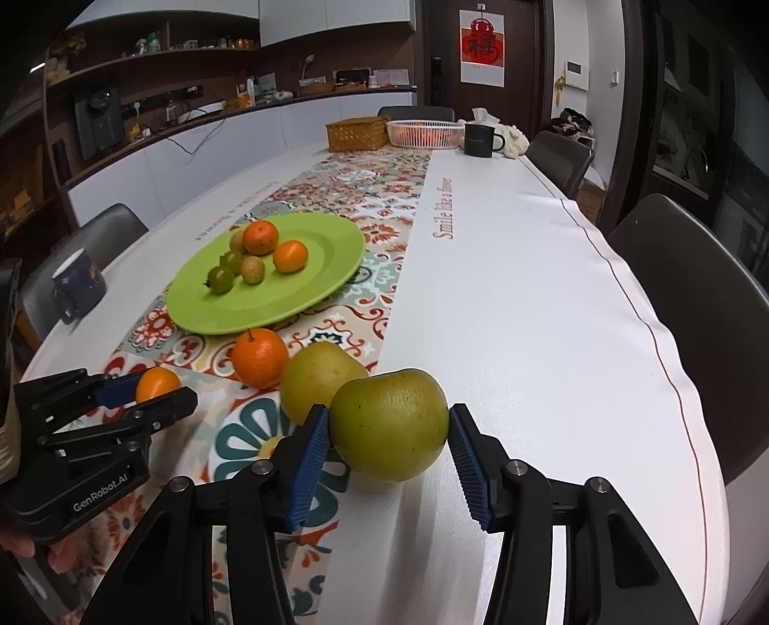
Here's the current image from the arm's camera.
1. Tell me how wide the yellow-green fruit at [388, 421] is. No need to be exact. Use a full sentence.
Width-wise, the yellow-green fruit at [388, 421] comes in at 5 centimeters.
